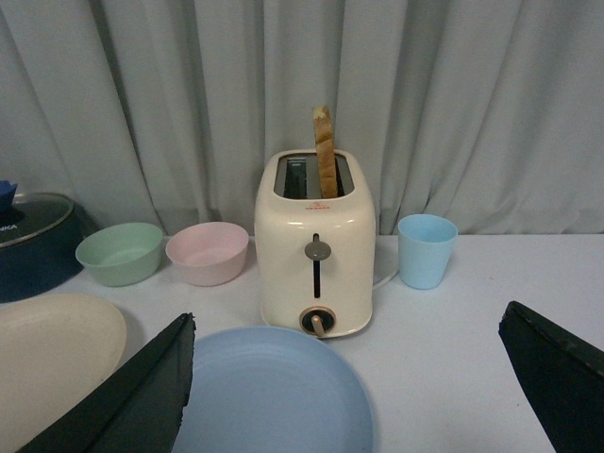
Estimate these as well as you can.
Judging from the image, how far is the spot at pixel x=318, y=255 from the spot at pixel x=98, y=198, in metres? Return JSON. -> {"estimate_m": 0.412}
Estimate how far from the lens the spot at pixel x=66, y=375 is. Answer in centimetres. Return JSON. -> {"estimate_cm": 38.9}
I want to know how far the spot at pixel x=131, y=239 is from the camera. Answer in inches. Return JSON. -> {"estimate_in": 23.0}
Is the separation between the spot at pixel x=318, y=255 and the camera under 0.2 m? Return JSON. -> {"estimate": false}
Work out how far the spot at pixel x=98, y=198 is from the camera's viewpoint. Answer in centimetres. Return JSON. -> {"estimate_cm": 57.7}
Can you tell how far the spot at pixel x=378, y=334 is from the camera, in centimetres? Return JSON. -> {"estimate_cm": 43.9}
